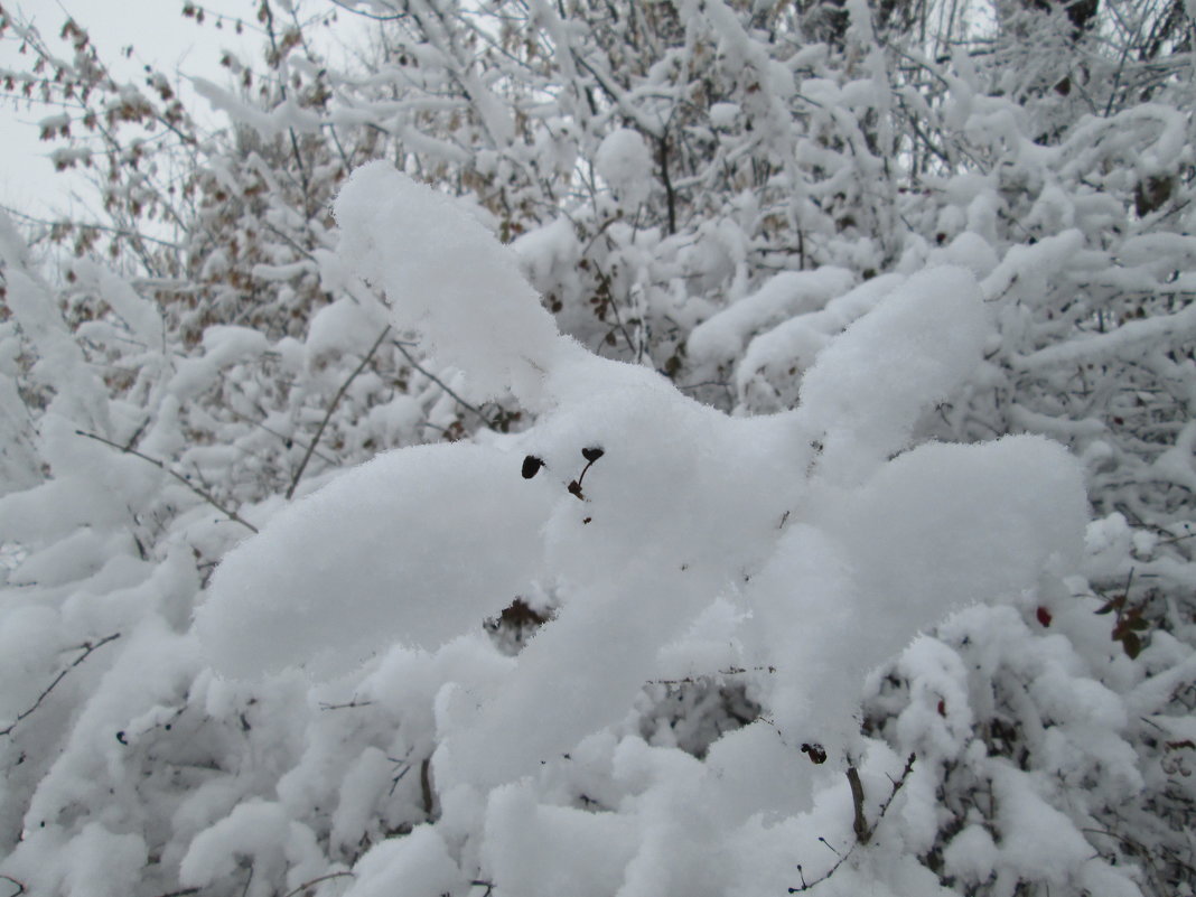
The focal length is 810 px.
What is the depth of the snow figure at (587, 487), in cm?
26.1
